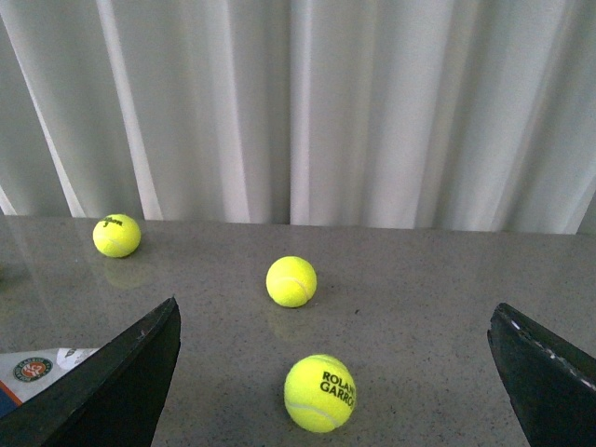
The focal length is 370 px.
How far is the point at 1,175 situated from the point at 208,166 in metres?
0.383

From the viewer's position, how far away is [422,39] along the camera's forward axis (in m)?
0.527

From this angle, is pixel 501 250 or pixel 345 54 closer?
pixel 345 54

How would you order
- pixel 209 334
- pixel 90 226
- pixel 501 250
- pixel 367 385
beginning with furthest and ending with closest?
pixel 90 226 → pixel 501 250 → pixel 209 334 → pixel 367 385

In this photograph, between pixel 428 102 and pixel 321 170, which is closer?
pixel 428 102

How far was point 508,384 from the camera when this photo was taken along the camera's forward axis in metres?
0.091

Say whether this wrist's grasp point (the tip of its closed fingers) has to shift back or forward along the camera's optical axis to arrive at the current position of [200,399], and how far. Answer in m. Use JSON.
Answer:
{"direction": "forward", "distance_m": 0.281}

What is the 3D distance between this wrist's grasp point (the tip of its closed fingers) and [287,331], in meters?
0.384

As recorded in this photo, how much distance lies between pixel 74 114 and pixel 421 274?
2.070 ft

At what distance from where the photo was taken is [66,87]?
59.7 cm

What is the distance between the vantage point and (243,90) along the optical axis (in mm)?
575

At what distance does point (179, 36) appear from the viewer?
0.563 metres

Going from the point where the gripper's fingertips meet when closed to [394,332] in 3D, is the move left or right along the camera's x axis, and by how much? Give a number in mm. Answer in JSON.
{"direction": "right", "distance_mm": 113}

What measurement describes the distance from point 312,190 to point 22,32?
49.5 cm

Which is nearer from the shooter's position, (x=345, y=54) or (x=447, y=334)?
(x=447, y=334)

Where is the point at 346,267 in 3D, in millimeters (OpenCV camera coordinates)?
(77, 63, 589)

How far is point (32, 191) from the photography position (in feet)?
2.359

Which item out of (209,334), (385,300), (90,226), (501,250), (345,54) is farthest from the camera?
(90,226)

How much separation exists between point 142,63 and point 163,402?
0.593m

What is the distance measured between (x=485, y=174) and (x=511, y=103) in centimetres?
12.3

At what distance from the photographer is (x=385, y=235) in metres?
0.680

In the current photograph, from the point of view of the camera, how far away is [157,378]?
87mm

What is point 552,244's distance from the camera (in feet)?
2.154

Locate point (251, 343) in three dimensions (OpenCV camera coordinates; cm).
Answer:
(-5.6, 14.0, 44.9)

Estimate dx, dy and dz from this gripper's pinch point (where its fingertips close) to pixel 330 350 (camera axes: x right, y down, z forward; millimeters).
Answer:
(30, 123, 340)

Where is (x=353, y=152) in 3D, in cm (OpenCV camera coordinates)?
(9.7, -13.4, 65.5)

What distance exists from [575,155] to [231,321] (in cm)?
62.5
